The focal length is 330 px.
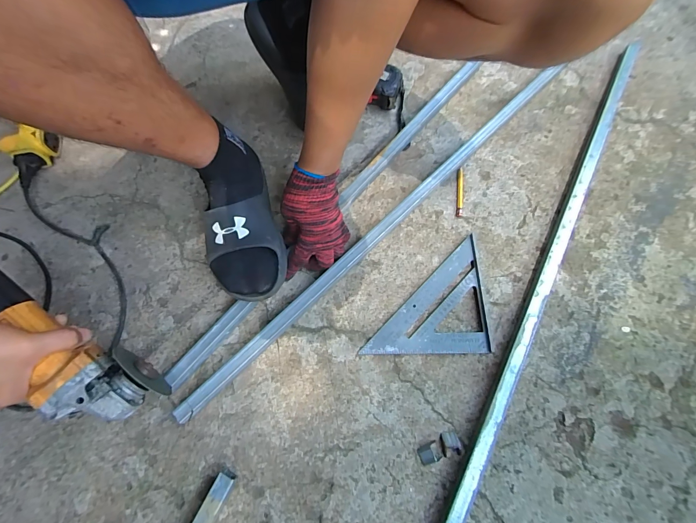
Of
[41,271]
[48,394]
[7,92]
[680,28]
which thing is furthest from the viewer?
[680,28]

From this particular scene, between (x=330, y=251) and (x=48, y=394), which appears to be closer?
(x=48, y=394)

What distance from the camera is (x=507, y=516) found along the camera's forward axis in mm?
375

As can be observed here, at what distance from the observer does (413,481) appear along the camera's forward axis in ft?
1.29

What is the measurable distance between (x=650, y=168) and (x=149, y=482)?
2.908 feet

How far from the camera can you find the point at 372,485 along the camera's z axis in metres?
0.39

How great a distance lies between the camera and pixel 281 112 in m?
0.64

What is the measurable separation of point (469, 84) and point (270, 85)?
398mm

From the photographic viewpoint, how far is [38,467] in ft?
1.36

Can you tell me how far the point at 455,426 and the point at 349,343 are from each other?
17.0 centimetres

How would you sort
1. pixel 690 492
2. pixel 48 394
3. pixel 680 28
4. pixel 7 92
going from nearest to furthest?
pixel 7 92 < pixel 48 394 < pixel 690 492 < pixel 680 28

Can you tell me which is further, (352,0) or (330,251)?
(330,251)

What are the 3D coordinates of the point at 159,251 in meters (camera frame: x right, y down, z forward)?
(-0.305, -0.016, 0.532)

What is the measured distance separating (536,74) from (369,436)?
2.300 ft

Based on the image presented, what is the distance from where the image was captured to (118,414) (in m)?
0.36

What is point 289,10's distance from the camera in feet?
1.51

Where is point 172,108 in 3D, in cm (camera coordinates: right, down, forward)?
(-17.4, -15.2, 32.5)

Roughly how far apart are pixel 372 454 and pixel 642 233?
20.74 inches

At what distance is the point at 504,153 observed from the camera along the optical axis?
0.58 metres

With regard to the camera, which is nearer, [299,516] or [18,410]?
[299,516]

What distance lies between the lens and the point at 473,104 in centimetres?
63.0

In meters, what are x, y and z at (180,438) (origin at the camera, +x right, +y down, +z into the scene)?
(-0.216, 0.229, 0.423)

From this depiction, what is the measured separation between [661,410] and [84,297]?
2.678 feet
